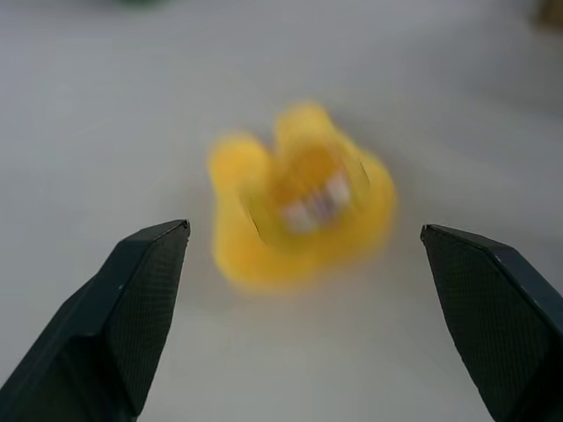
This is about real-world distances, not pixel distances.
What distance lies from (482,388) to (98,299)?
0.08 metres

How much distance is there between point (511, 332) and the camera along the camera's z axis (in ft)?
0.21

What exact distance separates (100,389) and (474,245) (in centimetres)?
8.1

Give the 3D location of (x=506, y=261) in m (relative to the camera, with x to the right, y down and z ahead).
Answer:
(0.047, 0.010, 0.071)

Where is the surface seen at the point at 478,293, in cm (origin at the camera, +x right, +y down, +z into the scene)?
(4.3, 1.8, 7.5)

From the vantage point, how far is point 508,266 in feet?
0.23

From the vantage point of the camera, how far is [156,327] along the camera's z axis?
76mm

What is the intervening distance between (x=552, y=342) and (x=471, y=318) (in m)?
0.02

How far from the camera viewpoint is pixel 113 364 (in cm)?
6.0

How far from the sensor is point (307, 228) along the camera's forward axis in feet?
0.63

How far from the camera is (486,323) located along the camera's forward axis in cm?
7.2

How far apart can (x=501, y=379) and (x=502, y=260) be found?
0.92 inches

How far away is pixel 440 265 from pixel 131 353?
0.258 feet

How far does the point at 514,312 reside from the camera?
0.212 feet

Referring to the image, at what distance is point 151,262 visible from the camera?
0.244 ft

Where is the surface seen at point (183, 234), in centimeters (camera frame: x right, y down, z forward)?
(-2.8, 0.6, 10.0)

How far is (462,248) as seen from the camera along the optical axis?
0.08 m
